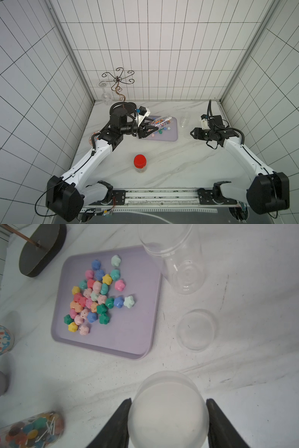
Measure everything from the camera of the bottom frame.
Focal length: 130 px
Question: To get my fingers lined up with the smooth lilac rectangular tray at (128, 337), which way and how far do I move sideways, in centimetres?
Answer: 8.6 centimeters left

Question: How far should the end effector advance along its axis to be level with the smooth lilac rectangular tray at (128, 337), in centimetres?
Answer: approx. 17.6 centimeters

